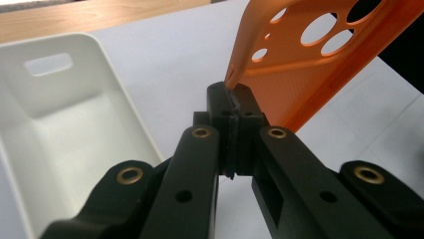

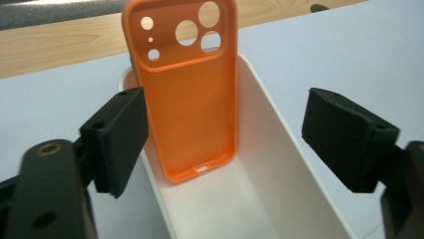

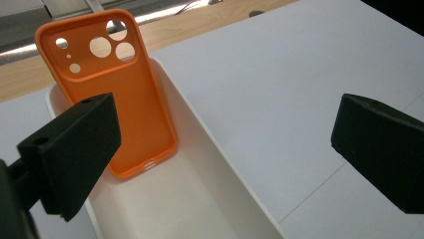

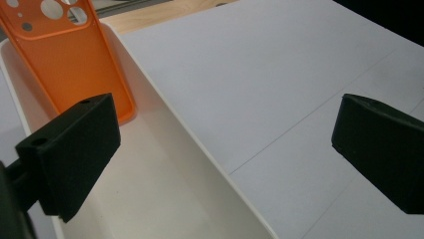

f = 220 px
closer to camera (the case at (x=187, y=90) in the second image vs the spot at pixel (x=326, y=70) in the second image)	the case at (x=187, y=90) in the second image
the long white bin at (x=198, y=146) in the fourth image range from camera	154mm
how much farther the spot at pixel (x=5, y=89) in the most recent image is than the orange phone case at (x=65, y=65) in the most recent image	60mm
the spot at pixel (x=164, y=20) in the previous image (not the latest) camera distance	426mm
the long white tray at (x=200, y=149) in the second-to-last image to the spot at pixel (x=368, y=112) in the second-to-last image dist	143mm
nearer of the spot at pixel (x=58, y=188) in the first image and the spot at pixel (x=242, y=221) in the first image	the spot at pixel (x=58, y=188) in the first image
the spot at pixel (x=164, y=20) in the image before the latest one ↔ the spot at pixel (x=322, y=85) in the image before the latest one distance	315mm
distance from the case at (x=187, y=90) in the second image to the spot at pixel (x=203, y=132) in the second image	46mm
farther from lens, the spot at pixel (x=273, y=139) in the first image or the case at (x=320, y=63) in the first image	the case at (x=320, y=63) in the first image
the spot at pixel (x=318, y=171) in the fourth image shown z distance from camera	257mm
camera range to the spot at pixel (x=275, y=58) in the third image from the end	309mm
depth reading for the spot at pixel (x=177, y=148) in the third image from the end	191mm
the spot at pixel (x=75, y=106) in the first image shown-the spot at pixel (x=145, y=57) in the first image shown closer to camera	the spot at pixel (x=75, y=106) in the first image shown
